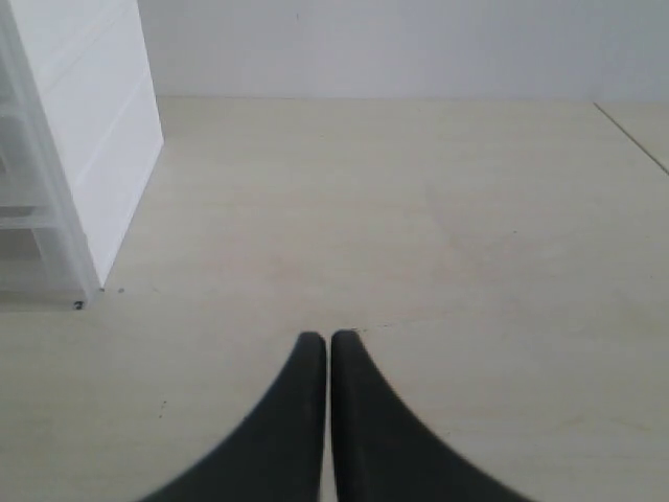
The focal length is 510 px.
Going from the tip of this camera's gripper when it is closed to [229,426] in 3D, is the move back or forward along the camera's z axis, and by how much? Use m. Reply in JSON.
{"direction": "forward", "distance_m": 0.161}

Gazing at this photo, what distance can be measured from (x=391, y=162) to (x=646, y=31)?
1.233ft

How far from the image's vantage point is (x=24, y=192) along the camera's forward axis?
304 millimetres

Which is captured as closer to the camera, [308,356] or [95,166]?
[308,356]

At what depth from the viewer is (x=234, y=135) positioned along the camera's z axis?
57.2 centimetres

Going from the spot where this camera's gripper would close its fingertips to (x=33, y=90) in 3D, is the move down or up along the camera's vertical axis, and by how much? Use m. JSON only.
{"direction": "up", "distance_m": 0.105}

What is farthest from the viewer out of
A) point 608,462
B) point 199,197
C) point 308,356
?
point 199,197

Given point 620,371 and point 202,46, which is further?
point 202,46

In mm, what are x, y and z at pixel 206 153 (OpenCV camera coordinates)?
(-132, -80, 536)

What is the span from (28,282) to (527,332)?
1.105ft

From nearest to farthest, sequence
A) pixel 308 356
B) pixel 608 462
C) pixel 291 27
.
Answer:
pixel 308 356 → pixel 608 462 → pixel 291 27

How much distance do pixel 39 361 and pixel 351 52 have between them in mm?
478

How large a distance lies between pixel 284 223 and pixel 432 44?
0.332 meters

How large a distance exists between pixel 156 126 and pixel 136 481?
0.363 meters

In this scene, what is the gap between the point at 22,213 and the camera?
0.314 metres

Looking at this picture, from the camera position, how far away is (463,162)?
1.765 feet

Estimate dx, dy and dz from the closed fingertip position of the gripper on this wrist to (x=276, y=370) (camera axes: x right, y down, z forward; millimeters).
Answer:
(-34, 53, 192)

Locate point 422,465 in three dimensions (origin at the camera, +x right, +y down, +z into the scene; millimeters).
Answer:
(12, 30, 67)

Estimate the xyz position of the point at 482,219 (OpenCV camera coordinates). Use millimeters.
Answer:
(131, -9, 453)

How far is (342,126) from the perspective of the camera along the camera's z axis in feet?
1.972

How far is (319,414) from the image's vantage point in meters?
0.084

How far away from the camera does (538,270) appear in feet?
1.309

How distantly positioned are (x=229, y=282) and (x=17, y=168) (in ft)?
0.493

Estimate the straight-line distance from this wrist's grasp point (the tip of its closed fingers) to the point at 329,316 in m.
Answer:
0.232

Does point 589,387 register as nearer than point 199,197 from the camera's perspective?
Yes

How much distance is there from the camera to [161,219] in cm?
43.8

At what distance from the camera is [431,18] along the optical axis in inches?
24.01
